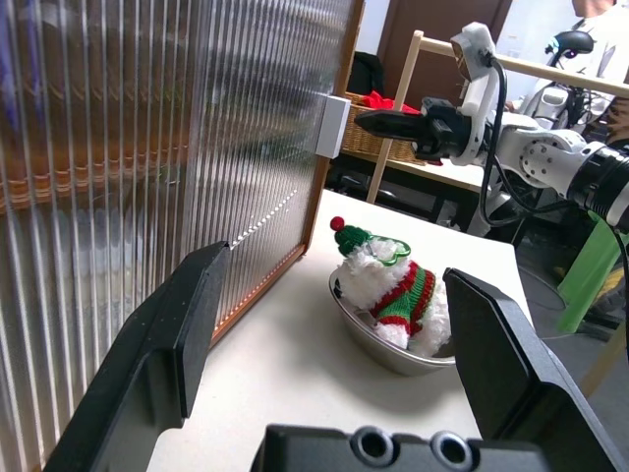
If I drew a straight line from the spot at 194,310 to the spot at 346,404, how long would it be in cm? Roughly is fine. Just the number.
26
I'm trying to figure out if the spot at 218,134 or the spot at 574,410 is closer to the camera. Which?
spot at 574,410
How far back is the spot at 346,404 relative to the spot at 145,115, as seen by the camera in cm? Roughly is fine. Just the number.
14
